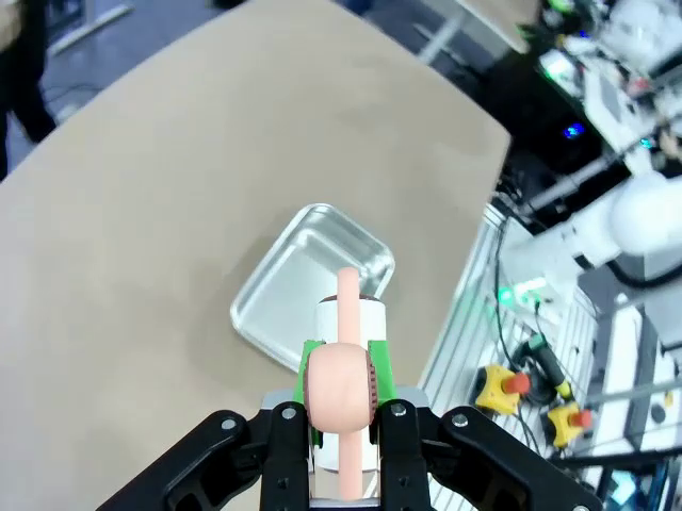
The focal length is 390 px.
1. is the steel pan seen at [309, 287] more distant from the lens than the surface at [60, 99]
no
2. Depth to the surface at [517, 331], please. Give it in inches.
I'd say 30.2 in.
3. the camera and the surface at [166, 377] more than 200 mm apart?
yes
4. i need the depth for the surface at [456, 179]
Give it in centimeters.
Approximately 63.8 cm.
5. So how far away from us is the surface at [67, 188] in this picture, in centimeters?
38.7 cm.
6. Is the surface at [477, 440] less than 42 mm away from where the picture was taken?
no
